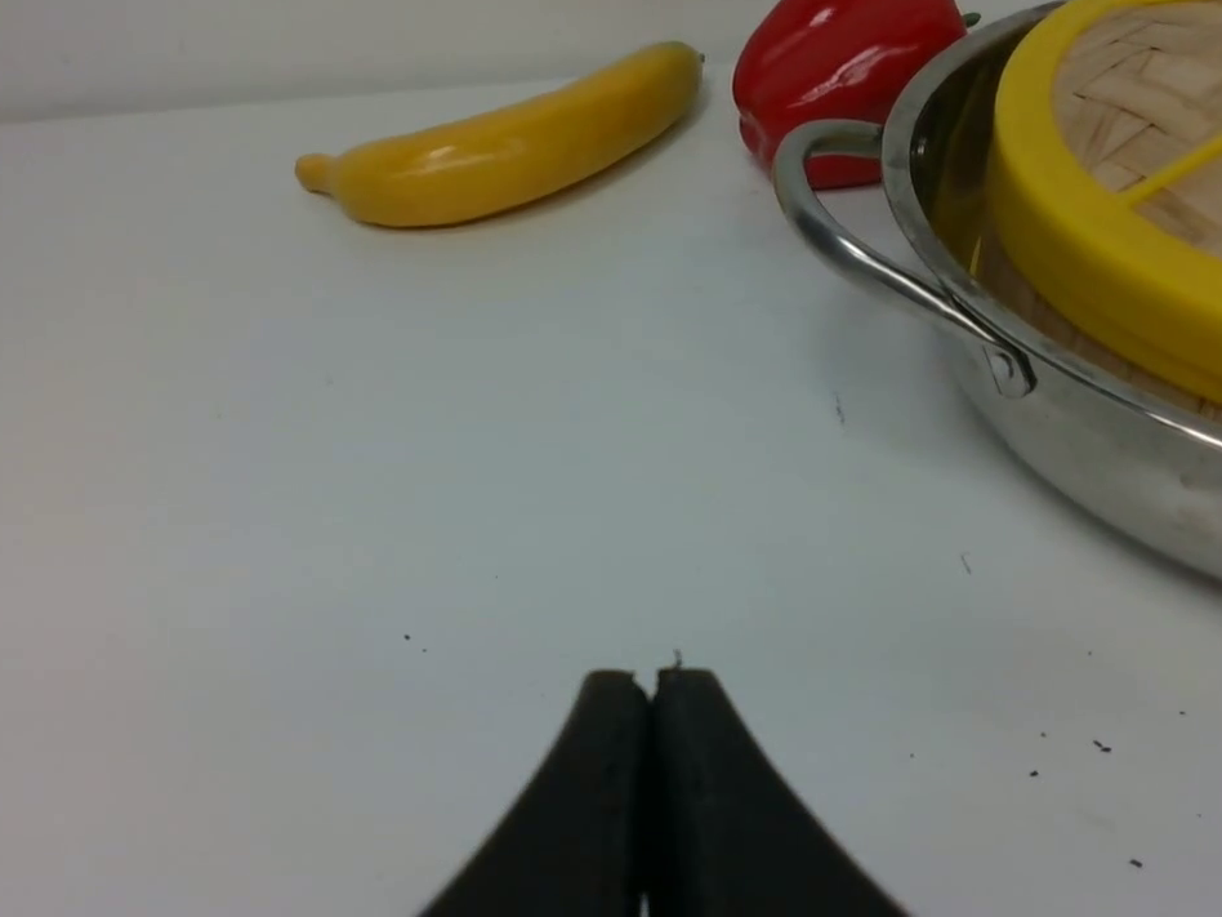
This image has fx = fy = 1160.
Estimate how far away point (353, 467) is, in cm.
35.5
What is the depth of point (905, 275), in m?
0.288
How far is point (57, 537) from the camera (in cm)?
33.9
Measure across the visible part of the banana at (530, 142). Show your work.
Physical span ≈ 16.7 cm
Edges: (340, 204), (697, 89)
Span in pixels = sqrt((697 - 340)^2 + (204 - 89)^2) = 375 px
